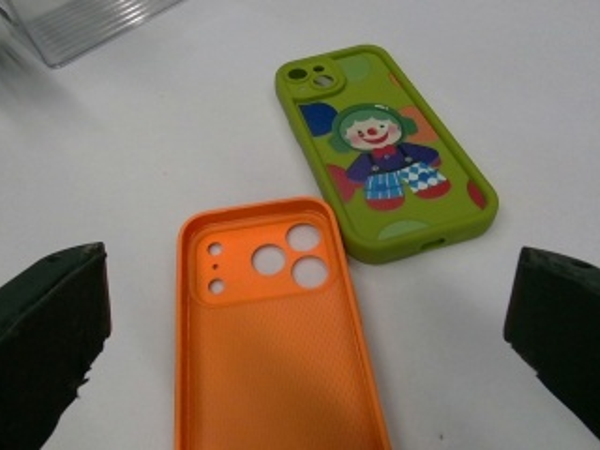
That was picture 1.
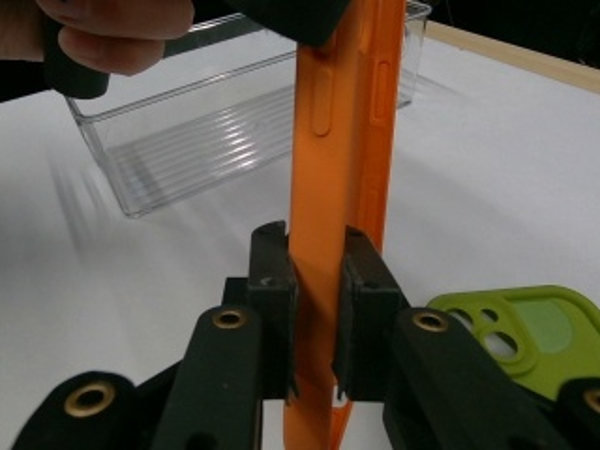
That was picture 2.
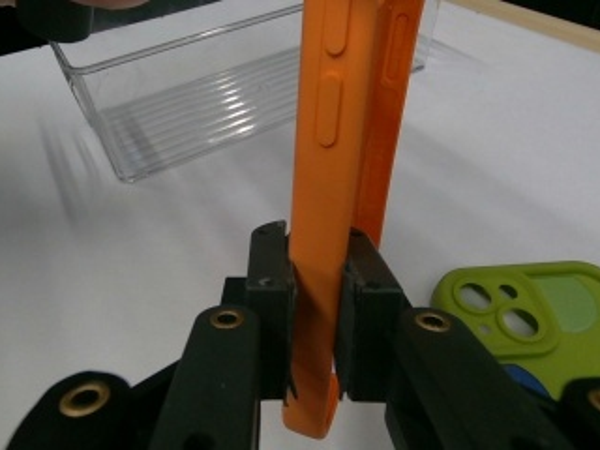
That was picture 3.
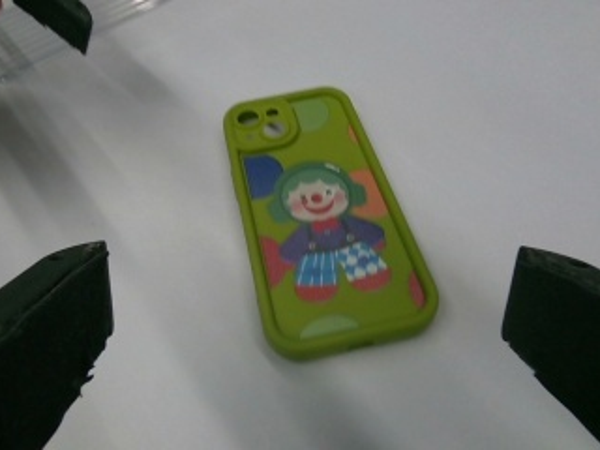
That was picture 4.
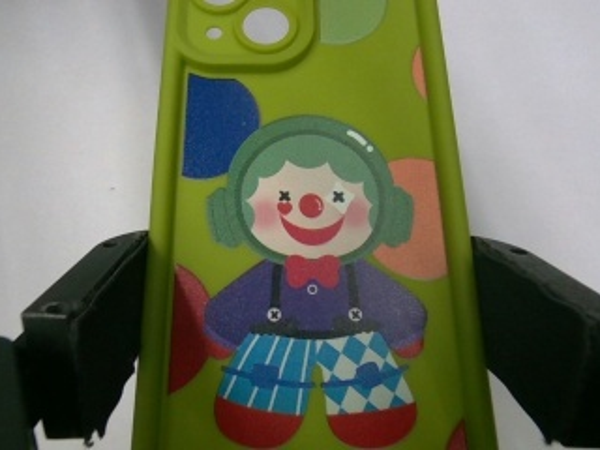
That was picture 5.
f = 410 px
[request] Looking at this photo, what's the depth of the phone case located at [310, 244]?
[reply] 82 millimeters
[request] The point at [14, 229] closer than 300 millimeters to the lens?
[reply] yes
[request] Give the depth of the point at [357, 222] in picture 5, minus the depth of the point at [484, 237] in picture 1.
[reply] -112 millimeters
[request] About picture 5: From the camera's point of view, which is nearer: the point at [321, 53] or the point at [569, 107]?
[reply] the point at [321, 53]
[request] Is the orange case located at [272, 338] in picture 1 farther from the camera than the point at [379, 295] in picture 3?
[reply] yes
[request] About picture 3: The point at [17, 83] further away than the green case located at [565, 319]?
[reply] yes
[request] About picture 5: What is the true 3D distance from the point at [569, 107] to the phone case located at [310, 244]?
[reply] 184 millimeters
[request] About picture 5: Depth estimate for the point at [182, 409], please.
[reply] 74 millimeters
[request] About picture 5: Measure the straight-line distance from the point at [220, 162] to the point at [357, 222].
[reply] 31 millimeters
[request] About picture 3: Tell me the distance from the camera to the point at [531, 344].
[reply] 158 millimeters
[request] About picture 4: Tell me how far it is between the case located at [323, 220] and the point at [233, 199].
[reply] 52 millimeters
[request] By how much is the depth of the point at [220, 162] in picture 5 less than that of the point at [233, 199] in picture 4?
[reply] 130 millimeters
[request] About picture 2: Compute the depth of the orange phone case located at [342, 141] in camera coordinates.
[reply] 75 millimeters
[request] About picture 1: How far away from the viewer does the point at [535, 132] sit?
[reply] 233 millimeters
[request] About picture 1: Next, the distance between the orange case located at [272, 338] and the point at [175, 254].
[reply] 68 millimeters
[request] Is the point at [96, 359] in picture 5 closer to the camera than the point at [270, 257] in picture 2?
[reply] yes
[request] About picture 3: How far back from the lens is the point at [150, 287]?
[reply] 190 millimeters
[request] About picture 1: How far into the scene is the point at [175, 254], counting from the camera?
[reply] 200 millimeters
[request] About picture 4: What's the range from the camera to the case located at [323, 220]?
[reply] 195 millimeters
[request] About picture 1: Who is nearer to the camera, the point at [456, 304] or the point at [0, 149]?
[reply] the point at [456, 304]
